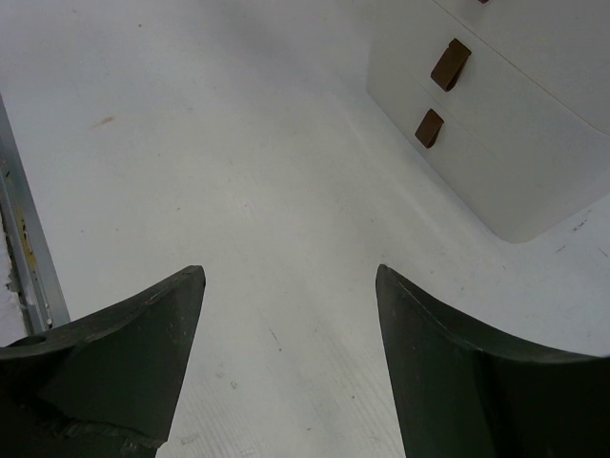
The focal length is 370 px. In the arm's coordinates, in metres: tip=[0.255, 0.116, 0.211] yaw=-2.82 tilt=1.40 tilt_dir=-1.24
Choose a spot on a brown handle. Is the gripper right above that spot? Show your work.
Brown handle: pixel (445, 73)
Spot straight below the gripper: (301, 365)
Gap right in the picture ≈ 0.119 m
Gap up in the picture ≈ 0.207 m
Picture right, in the arm's axes = (cos(yaw), sin(yaw)) = (cos(-2.82), sin(-2.82)) = (-0.949, -0.316)
Picture up, in the arm's axes = (-sin(yaw), cos(yaw)) = (0.316, -0.949)
Move = gap right × picture right + gap up × picture up = 0.119 × (-0.949, -0.316) + 0.207 × (0.316, -0.949) = (-0.048, -0.234) m
New position = tip + move = (0.255, 0.116) + (-0.048, -0.234) = (0.207, -0.118) m
Distance to move = √((-0.048)² + (-0.234)²) = 0.239 m
Lined up (within 0.02 m)? 0.239 ≥ 0.02, so no
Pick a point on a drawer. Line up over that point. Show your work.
Drawer: pixel (556, 40)
Spot straight below the gripper: (301, 365)
Gap right in the picture ≈ 0.159 m
Gap up in the picture ≈ 0.157 m
Picture right, in the arm's axes = (cos(yaw), sin(yaw)) = (cos(-2.82), sin(-2.82)) = (-0.949, -0.316)
Picture up, in the arm's axes = (-sin(yaw), cos(yaw)) = (0.316, -0.949)
Move = gap right × picture right + gap up × picture up = 0.159 × (-0.949, -0.316) + 0.157 × (0.316, -0.949) = (-0.101, -0.199) m
New position = tip + move = (0.255, 0.116) + (-0.101, -0.199) = (0.154, -0.083) m
Distance to move = √((-0.101)² + (-0.199)²) = 0.223 m
Lined up already (within 0.02 m)? 0.223 ≥ 0.02, so no
